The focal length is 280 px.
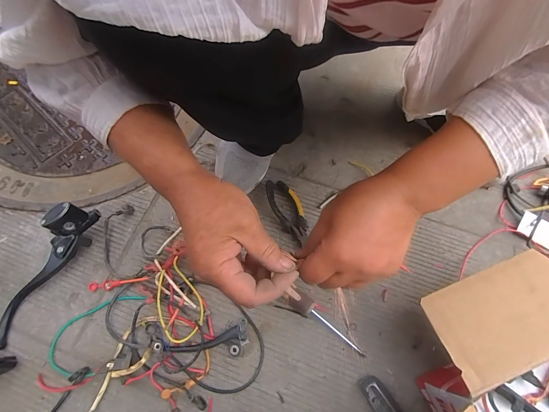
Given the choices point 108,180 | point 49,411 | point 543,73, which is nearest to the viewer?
point 543,73

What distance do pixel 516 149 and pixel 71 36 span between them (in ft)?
1.132

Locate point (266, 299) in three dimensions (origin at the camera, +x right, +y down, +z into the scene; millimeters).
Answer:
(-6, 74, 220)

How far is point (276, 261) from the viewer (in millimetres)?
237

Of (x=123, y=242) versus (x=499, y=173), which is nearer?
(x=499, y=173)

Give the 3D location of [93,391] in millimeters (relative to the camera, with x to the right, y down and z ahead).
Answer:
(-259, 265, 391)

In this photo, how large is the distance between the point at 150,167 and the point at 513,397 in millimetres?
503

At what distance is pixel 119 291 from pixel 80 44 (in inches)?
13.65

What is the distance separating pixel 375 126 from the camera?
0.573m

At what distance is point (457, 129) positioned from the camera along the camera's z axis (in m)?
0.227

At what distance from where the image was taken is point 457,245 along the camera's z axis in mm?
472

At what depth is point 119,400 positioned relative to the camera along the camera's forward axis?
387 millimetres

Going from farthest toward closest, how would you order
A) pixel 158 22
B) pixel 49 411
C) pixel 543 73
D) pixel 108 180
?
1. pixel 108 180
2. pixel 49 411
3. pixel 543 73
4. pixel 158 22

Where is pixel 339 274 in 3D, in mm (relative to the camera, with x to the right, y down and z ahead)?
(57, 61, 246)

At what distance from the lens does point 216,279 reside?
21.4 cm

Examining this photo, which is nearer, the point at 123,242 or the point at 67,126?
the point at 123,242

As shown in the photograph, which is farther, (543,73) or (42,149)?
(42,149)

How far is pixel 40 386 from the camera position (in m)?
0.392

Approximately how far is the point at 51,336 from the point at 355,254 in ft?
1.550

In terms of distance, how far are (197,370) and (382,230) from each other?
0.329 metres

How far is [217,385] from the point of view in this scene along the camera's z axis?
0.393 metres

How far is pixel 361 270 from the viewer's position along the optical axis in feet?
0.782

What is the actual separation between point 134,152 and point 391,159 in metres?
0.446
